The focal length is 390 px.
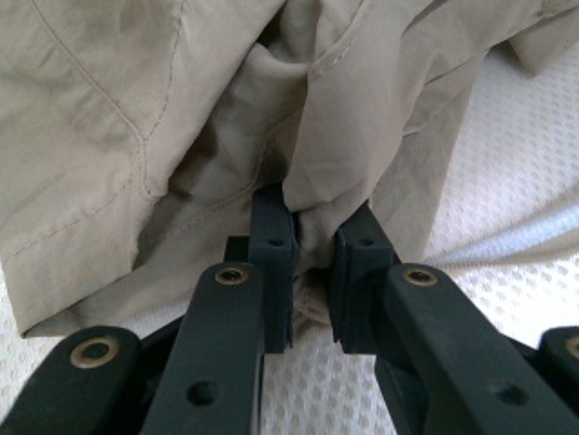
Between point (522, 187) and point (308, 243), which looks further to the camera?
point (522, 187)

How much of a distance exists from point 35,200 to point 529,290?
13.8 centimetres

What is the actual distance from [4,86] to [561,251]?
178 mm

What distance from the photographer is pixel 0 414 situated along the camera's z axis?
3.63 inches

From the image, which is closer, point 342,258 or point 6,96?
point 342,258

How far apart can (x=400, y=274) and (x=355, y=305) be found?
1.3 cm

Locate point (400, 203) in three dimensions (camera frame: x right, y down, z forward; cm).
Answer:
(3.1, -0.4, 11.0)

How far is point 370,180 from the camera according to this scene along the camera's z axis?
3.37 inches

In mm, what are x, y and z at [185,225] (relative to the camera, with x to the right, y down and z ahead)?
(-28, 2, 105)

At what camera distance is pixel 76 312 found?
0.095 m

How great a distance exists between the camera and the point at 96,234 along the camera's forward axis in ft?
0.318

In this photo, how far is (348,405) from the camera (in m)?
0.097

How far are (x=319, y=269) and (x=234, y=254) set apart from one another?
0.067ft

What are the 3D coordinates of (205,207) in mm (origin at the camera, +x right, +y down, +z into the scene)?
(-23, -3, 105)

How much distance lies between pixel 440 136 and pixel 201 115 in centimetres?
7.4

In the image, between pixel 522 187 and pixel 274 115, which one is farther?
pixel 522 187

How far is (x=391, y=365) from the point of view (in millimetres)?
75

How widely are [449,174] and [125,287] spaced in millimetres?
98

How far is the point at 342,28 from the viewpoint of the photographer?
7.3 centimetres

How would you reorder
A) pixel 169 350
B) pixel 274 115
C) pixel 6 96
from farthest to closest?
pixel 6 96 > pixel 274 115 > pixel 169 350

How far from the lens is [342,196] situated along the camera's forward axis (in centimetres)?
8.5

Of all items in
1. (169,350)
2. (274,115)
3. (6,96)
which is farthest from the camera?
(6,96)

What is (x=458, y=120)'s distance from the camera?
12.3 cm
